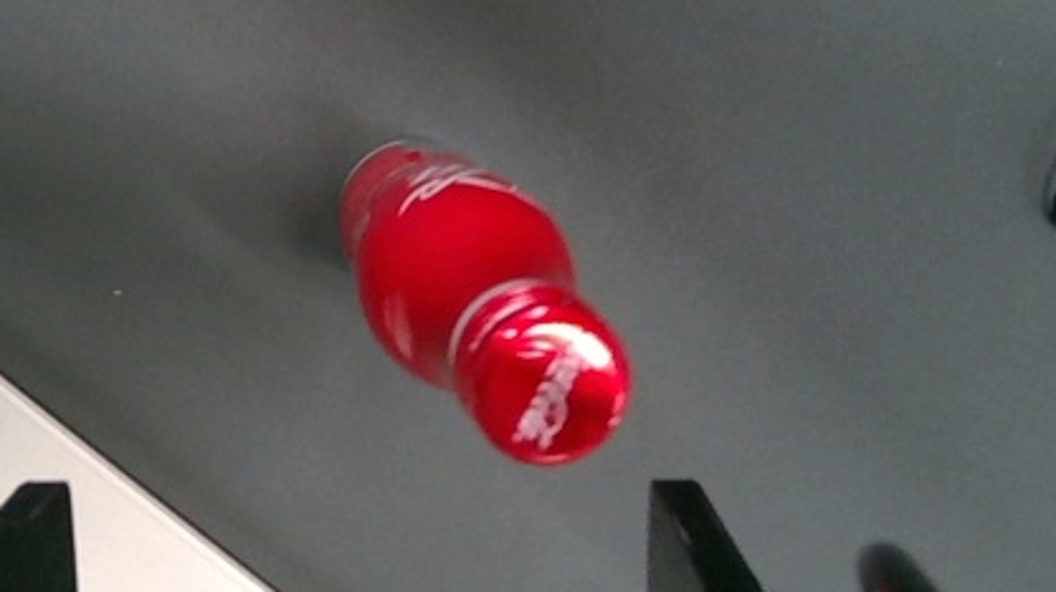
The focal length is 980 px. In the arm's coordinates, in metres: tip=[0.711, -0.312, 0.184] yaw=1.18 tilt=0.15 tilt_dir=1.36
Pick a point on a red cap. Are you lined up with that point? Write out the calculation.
Red cap: at (538, 365)
Going straight down, the gripper lands at: (306, 268)
Gap right in the image ≈ 0.031 m
Gap up in the image ≈ 0.019 m, after correcting for the viewing angle (in raw pixels, the point is below the landing spot)
Image right, in the arm's axes = (cos(yaw), sin(yaw)) = (cos(1.18), sin(1.18)) = (0.381, 0.925)
Image up, in the arm's axes = (-sin(yaw), cos(yaw)) = (-0.925, 0.381)
Move = gap right × image right + gap up × image up = 0.031 × (0.381, 0.925) + 0.019 × (-0.925, 0.381) = (-0.006, 0.036) m
Goal = tip + move = (0.711, -0.312) + (-0.006, 0.036) = (0.705, -0.276) m
Length of the move = √((-0.006)² + 0.036²) = 0.036 m
Lined up (within 0.02 m)? 0.036 ≥ 0.02, so no
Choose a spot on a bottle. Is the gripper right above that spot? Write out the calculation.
Bottle: at (464, 269)
Going straight down, the gripper lands at: (306, 268)
Gap right in the image ≈ 0.027 m
Gap up in the image ≈ 0.026 m
Image right, in the arm's axes = (cos(yaw), sin(yaw)) = (cos(1.18), sin(1.18)) = (0.381, 0.925)
Image up, in the arm's axes = (-sin(yaw), cos(yaw)) = (-0.925, 0.381)
Move = gap right × image right + gap up × image up = 0.027 × (0.381, 0.925) + 0.026 × (-0.925, 0.381) = (-0.014, 0.035) m
Goal = tip + move = (0.711, -0.312) + (-0.014, 0.035) = (0.697, -0.277) m
Length of the move = √((-0.014)² + 0.035²) = 0.038 m
Lined up (within 0.02 m)? 0.038 ≥ 0.02, so no
